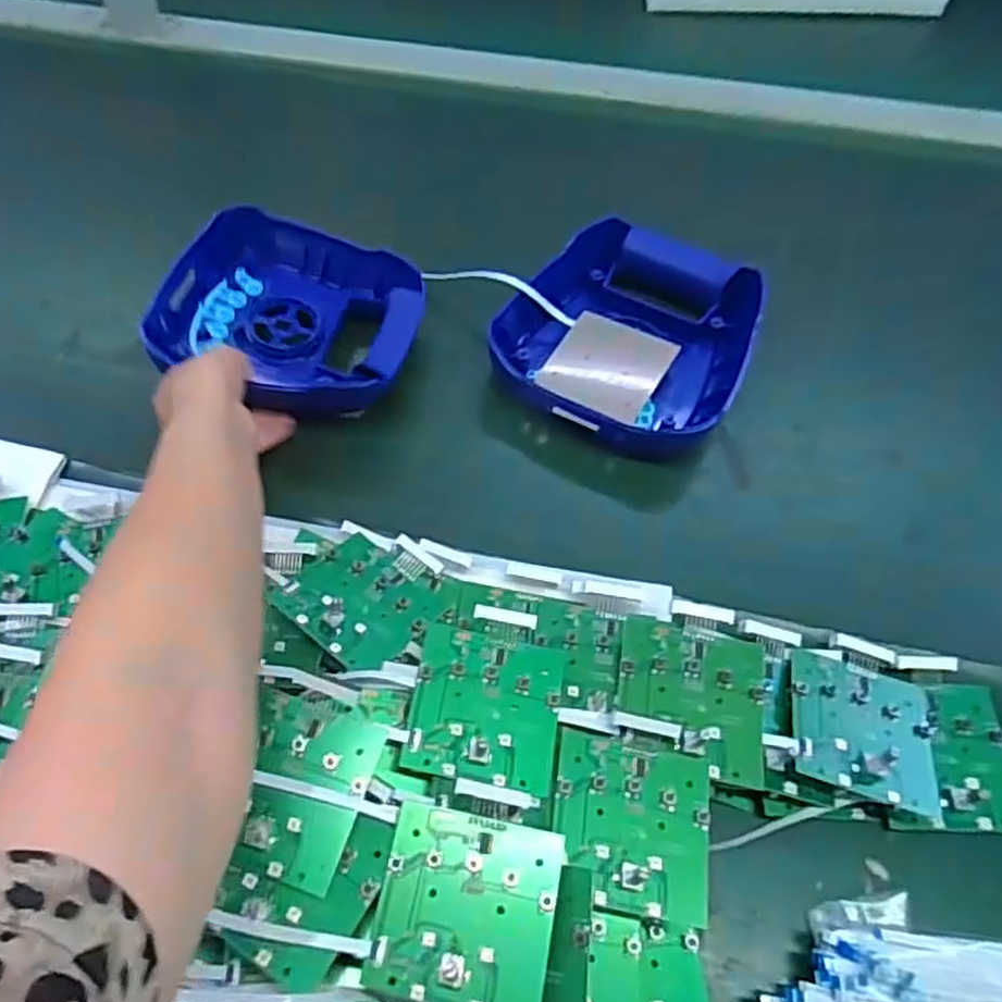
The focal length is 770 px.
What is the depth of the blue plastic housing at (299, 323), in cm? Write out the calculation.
Edges: (165, 277), (407, 358)
Actual size ≈ 18.8 cm
Size in pixels = sqrt((407 - 165)^2 + (358 - 277)^2) = 255 px
Depth = focal length * actual size / size in pixels = 770 * 18.8 / 255 = 56.8 cm
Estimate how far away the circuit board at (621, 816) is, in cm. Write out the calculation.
Edges: (631, 743), (631, 916)
Actual size ≈ 8.4 cm
Size in pixels = 916 - 743 = 173 px
Depth = focal length * actual size / size in pixels = 770 * 8.4 / 173 = 37.4 cm
